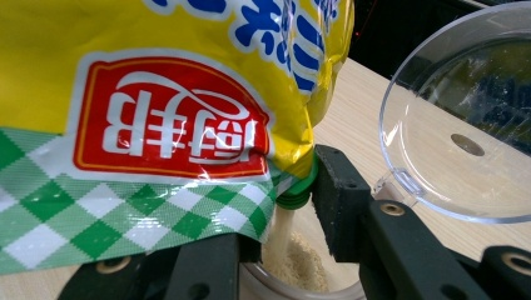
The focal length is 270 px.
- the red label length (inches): 1.7
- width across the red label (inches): 1.1
